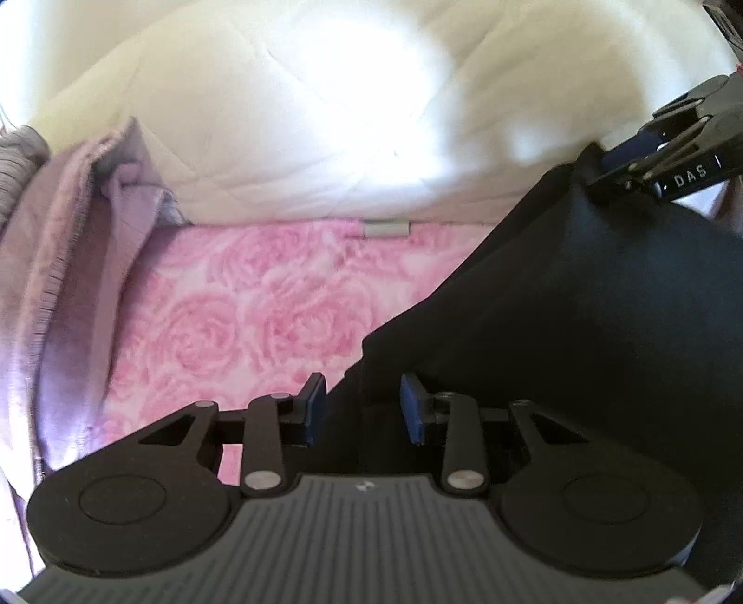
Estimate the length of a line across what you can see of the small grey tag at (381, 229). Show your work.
Actual size ≈ 4.5 cm
Opposite edges: (363, 229), (410, 229)
Size in the image = 410 − 363 = 47 px
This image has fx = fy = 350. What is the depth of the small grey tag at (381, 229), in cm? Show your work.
Distance from the camera = focal length × actual size / size in the image = 350 × 4.5 / 47 = 33.5 cm
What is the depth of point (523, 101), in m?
0.20
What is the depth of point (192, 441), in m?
0.07
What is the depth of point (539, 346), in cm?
12.4
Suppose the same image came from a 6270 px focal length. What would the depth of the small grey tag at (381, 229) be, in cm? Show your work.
Distance from the camera = focal length × actual size / size in the image = 6270 × 4.5 / 47 = 600.3 cm
